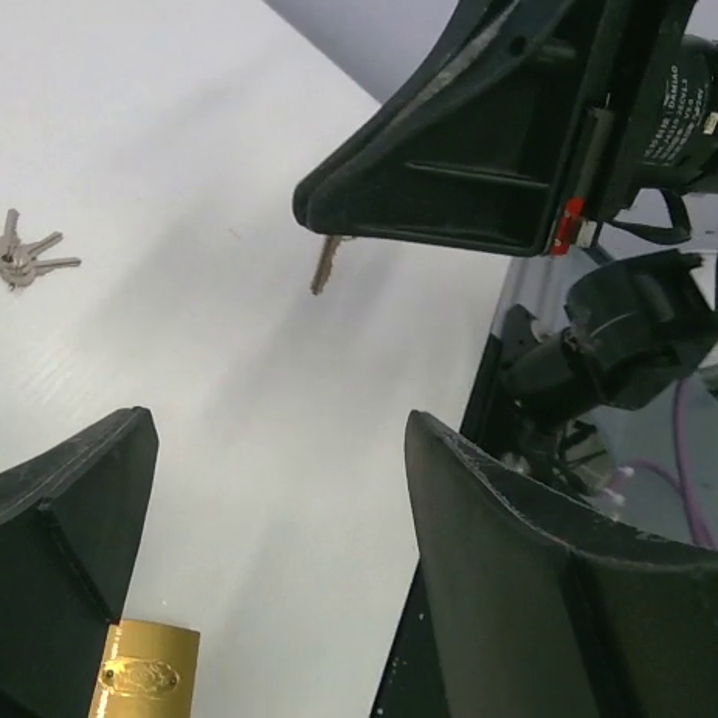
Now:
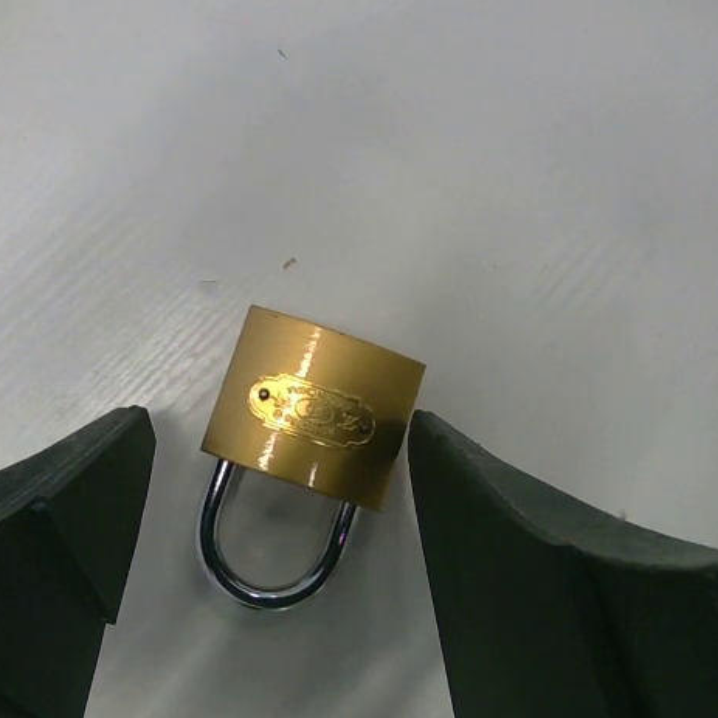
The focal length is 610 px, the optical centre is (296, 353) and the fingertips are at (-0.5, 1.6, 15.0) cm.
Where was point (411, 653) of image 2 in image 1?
out of view
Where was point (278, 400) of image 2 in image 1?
[119, 675]
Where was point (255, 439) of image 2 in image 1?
[108, 706]
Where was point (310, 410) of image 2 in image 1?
[140, 677]
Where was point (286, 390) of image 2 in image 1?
[123, 667]
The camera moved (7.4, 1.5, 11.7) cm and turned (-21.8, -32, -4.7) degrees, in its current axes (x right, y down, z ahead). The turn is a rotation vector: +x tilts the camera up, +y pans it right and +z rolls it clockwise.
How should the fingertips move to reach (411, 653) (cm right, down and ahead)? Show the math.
In image 1: out of view, so can't triangulate
Estimated depth ≈ 15.9 cm
Right of the camera = (x − centre x) × depth / focal length = (411 − 296) × 15.9 / 610 = 3.0 cm
Down from the camera = (y − centre y) × depth / focal length = (653 − 353) × 15.9 / 610 = 7.8 cm
Offset = (right, down, depth) − fingertips = (3.0, 7.8, 15.9) − (-0.5, 1.6, 15.0) = (3.5, 6.2, 0.9) cm
Between the fingers? no
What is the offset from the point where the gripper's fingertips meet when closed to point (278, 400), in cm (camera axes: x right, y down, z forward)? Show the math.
In image 1: (119, 675)
Lens distortion: small
Without the rotation = (119, 675) rotated by (21.8, 32, 4.7) degrees = (459, 412)
Disparity in x = 459 − 278 = 181 px
Pixels from centre = 459 − 296 = 163 px
Depth = (focal length × move right − pixels from centre × move ahead) / disparity = (610 × 7.4 − 163 × 11.7) / 181 = (4514 − 1907.1) / 181 = 2606.9 / 181 = 14.4 cm
Right of the camera = (x − centre x) × depth / focal length = (278 − 296) × 14.4 / 610 = -0.4 cm
Down from the camera = (y − centre y) × depth / focal length = (400 − 353) × 14.4 / 610 = 1.1 cm
Offset = (right, down, depth) − fingertips = (-0.4, 1.1, 14.4) − (-0.5, 1.6, 15.0) = (0.1, -0.5, -0.6) cm
Between the fingers? yes
